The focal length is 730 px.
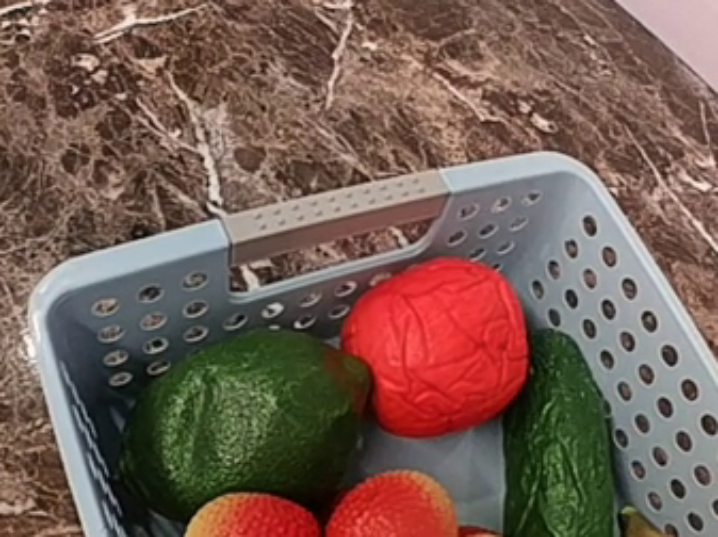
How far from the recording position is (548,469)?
0.824 ft

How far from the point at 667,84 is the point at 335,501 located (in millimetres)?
388

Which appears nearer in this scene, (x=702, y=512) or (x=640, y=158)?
(x=702, y=512)

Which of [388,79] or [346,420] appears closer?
[346,420]

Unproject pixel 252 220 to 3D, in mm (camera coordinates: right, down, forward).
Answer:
(-33, -15, 226)

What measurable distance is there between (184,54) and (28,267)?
0.153 meters

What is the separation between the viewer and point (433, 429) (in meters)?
0.252

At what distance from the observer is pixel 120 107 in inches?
13.88

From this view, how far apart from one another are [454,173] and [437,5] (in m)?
0.242

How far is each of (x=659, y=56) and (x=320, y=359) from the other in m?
0.388

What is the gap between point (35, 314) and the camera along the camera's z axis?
19.3cm

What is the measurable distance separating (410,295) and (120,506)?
12.3 centimetres

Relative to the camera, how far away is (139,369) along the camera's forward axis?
24.6 centimetres

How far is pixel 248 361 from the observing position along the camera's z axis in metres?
0.223

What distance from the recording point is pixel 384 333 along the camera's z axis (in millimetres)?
247

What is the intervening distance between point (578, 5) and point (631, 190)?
178mm

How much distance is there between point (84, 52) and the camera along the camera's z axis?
36.9 cm

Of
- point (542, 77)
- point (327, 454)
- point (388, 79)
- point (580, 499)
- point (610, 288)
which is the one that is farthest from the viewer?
point (542, 77)

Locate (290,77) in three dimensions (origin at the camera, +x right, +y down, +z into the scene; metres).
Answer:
(-0.037, -0.104, 0.387)

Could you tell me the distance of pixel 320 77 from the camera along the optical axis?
391 millimetres

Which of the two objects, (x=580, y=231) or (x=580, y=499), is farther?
(x=580, y=231)

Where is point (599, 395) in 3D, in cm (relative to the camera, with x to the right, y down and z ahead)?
(10.0, 5.1, 28.7)

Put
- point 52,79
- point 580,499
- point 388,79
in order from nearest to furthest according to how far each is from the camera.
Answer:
point 580,499 < point 52,79 < point 388,79
